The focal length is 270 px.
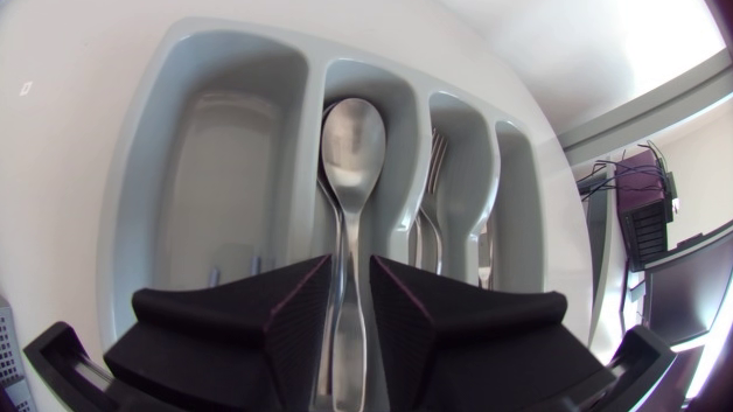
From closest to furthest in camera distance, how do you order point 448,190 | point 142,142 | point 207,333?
point 207,333 → point 142,142 → point 448,190

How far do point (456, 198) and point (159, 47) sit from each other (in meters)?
0.214

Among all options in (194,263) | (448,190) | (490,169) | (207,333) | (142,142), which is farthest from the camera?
(448,190)

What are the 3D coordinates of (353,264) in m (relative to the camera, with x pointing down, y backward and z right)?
(0.032, -0.142, -0.007)

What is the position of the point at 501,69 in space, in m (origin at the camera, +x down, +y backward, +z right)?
(-0.211, -0.339, 0.216)

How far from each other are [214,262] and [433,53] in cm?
29.8

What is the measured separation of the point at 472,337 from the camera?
42 millimetres

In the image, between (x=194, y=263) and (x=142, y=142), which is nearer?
(x=142, y=142)

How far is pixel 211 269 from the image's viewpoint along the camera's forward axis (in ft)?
0.425

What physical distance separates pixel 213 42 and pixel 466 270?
0.707 feet

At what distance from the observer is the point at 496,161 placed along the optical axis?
171mm

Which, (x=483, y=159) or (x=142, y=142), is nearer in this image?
(x=142, y=142)

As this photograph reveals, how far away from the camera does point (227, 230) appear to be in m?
0.138

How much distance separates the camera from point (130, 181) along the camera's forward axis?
0.079 metres

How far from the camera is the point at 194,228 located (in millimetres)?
129

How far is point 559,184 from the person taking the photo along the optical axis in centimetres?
34.2

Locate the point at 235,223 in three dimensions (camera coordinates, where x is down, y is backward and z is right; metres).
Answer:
(0.011, -0.141, -0.076)

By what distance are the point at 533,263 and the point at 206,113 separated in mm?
270

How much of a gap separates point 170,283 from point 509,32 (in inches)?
24.19

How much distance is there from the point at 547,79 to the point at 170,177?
750 millimetres

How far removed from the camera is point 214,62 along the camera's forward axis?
0.374 feet

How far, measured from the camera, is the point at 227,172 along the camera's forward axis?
0.470ft

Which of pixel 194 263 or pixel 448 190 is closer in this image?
pixel 194 263
